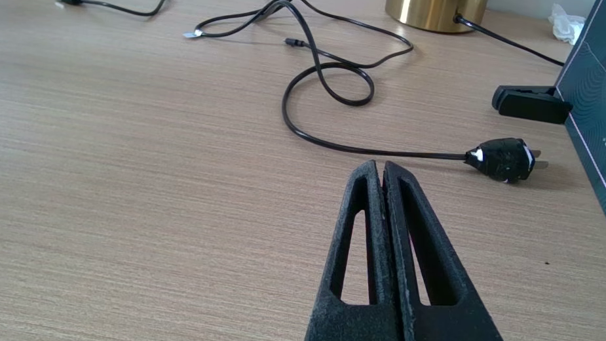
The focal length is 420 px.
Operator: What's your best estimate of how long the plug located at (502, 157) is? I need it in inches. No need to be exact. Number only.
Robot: 2
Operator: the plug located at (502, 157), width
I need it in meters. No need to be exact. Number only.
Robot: 0.03
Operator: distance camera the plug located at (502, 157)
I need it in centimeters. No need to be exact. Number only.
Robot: 31
